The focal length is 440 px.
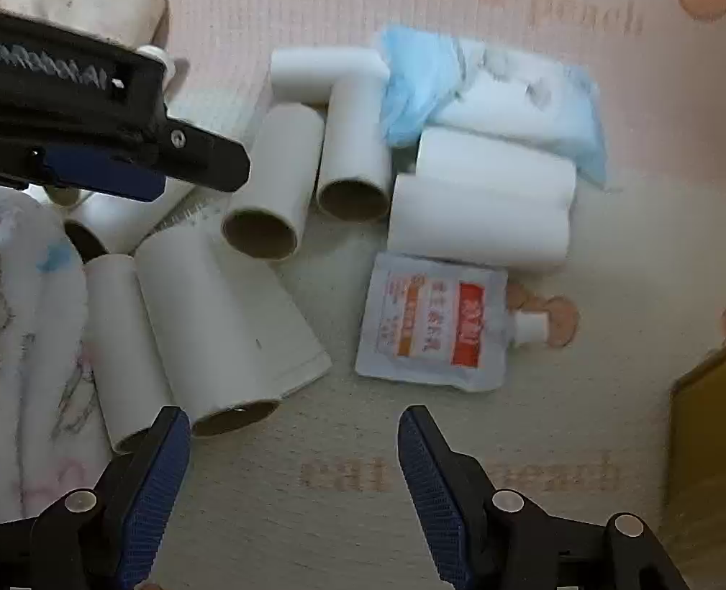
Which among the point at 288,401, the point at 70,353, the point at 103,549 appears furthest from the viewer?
the point at 288,401

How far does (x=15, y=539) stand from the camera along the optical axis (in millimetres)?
52

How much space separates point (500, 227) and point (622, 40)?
259 millimetres

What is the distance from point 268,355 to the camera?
0.683 ft

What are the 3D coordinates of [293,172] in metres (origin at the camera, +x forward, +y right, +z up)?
(0.222, -0.035, 0.064)

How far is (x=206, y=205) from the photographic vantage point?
0.789 feet

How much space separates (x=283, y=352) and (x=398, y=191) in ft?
0.341

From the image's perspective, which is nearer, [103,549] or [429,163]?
[103,549]

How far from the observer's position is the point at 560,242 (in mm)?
229

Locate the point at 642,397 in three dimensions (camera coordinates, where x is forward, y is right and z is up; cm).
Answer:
(23.1, 17.7, -6.1)

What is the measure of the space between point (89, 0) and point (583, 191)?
0.436 m

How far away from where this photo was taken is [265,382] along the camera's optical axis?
0.638 ft

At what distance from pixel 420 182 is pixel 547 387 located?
13.4 cm

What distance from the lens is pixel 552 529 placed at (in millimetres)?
70

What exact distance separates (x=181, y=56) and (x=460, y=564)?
0.398 metres

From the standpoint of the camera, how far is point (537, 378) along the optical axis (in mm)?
234

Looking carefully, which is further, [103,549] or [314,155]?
[314,155]

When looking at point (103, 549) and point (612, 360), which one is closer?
point (103, 549)

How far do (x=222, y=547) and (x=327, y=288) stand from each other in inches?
5.66

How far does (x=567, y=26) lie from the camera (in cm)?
29.1

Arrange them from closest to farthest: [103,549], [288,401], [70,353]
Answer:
1. [103,549]
2. [70,353]
3. [288,401]

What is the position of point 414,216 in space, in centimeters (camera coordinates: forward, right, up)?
(23.2, 2.8, 4.1)

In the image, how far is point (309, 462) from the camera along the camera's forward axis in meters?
0.206
